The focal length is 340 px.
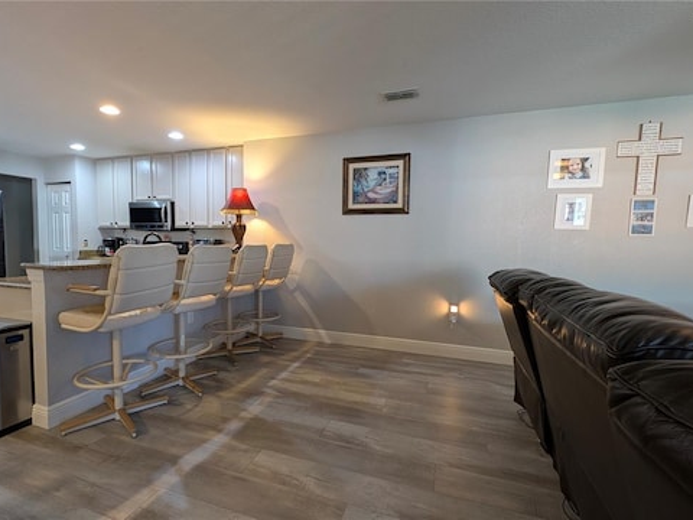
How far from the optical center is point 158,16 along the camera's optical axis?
1.77m

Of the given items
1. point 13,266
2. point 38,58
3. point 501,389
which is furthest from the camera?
point 13,266

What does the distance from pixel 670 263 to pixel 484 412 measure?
2170 mm

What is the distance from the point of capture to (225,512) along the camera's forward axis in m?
1.45

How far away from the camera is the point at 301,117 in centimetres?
336

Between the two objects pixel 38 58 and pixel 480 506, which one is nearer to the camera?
pixel 480 506

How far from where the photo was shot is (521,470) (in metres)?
1.87

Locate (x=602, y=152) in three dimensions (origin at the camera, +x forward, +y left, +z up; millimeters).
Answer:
(3224, -2220, 945)

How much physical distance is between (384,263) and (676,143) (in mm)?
2610

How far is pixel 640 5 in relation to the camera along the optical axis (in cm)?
188

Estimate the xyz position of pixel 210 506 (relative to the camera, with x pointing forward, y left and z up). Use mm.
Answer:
(1476, 611, -1088)

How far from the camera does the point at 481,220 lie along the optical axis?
3.52 metres

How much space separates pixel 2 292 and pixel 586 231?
15.3 feet

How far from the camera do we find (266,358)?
11.0 ft

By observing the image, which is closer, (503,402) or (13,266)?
(503,402)

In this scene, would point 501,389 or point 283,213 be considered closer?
point 501,389

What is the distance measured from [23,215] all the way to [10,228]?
0.90 feet

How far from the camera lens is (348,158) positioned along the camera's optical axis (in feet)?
12.5

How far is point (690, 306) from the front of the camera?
3150 millimetres

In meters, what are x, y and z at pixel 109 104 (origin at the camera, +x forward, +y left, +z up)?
(2.92, 2.14, 1.39)

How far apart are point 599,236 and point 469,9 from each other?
2.42 metres

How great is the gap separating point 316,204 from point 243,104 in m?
1.34

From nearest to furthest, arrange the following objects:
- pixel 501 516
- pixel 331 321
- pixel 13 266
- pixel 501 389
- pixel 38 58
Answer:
pixel 501 516 → pixel 38 58 → pixel 501 389 → pixel 331 321 → pixel 13 266
